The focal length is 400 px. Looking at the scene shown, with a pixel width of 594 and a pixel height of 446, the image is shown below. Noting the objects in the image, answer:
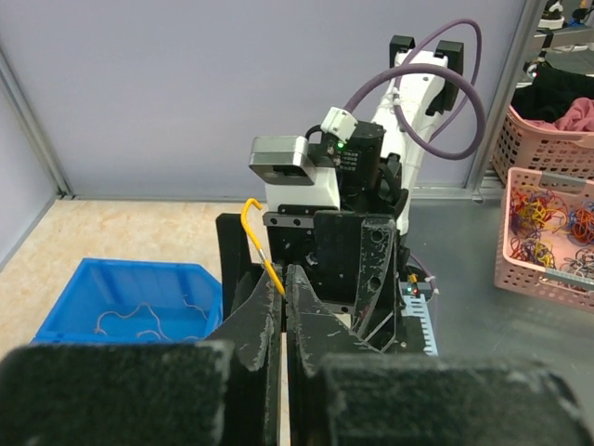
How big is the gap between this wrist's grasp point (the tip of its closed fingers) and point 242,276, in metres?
0.17

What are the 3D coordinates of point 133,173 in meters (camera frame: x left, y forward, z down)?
(0.411, 0.990, -0.125)

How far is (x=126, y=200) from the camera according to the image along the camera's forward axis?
958mm

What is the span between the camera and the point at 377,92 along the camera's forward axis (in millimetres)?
820

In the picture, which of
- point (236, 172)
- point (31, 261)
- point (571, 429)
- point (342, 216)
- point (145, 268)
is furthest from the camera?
point (236, 172)

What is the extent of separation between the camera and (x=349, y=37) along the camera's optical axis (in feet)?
2.46

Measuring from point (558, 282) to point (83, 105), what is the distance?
3.282 feet

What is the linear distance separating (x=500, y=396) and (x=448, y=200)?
965 millimetres

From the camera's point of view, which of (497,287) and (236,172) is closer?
(497,287)

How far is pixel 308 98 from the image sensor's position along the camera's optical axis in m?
0.83

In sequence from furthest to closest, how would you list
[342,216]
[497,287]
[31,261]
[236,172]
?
1. [236,172]
2. [31,261]
3. [497,287]
4. [342,216]

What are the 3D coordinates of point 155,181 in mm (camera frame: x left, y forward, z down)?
(359, 1004, -105)

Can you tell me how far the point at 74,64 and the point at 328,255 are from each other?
2.561ft

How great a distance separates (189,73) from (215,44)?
86 millimetres

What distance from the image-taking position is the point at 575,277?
0.65 meters

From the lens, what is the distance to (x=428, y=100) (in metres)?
0.51

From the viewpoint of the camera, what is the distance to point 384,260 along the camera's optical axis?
0.28 m

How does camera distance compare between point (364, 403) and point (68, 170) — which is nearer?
point (364, 403)

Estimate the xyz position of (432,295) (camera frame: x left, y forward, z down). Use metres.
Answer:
(-0.245, 0.731, 0.132)

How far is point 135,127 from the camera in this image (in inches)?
35.53

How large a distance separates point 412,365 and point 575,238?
0.95 m

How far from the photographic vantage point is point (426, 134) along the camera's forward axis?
563 mm

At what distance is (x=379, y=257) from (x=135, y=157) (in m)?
0.83

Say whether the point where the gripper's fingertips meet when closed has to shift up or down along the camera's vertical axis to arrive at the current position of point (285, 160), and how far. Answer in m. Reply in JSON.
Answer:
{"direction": "up", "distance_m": 0.062}

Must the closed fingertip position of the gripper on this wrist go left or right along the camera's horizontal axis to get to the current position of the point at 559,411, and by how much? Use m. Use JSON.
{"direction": "right", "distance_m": 0.025}

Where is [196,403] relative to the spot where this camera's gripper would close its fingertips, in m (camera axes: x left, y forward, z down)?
(0.004, -0.117, -0.005)

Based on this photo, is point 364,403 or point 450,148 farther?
point 450,148
